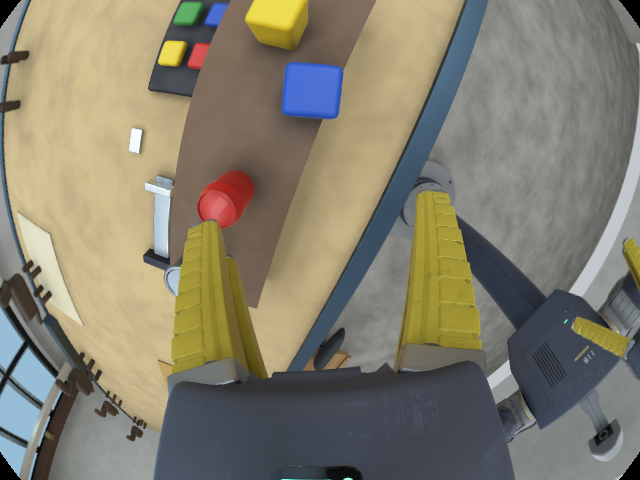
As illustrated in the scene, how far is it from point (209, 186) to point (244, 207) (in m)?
0.052

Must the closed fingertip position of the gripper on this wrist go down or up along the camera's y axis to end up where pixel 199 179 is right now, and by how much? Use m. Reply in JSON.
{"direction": "up", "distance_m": 0.090}

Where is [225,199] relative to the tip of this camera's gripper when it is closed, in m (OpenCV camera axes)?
(-0.108, -0.041, 0.101)

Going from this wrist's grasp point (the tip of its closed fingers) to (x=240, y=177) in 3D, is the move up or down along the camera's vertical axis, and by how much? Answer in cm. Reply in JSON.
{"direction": "up", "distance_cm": 7.8}

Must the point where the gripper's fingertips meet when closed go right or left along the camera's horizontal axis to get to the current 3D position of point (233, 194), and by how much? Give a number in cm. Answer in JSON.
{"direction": "left", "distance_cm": 10.0}

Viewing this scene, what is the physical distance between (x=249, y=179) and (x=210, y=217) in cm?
8.6

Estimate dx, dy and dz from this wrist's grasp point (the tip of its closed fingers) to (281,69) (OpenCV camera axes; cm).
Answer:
(-5.2, -22.7, 10.7)

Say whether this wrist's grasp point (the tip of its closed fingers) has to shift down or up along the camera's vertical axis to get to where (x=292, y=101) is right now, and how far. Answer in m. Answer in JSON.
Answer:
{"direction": "up", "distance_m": 0.147}

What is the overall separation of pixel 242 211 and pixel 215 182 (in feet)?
0.161

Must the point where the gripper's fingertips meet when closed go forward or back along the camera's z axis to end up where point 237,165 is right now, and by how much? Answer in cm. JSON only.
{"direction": "forward", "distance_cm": 17.1}

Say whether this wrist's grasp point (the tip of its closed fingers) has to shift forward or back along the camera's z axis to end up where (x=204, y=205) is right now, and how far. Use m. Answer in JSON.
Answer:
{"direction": "forward", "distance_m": 0.103}

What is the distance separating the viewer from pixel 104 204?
1.356 feet

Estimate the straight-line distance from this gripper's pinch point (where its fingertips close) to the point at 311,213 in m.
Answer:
0.323

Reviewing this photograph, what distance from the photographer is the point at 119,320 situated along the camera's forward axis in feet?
2.066

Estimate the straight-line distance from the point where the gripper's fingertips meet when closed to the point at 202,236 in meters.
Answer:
0.071

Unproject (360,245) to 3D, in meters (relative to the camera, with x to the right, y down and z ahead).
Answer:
(0.087, 0.012, 0.491)

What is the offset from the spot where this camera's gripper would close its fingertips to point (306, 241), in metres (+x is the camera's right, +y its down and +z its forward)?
(-0.028, 0.009, 0.350)

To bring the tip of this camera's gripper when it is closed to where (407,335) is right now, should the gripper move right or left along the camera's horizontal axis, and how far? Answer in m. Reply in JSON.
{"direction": "right", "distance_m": 0.026}

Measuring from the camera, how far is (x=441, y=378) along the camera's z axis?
0.141ft

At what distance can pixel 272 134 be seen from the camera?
29.9 cm
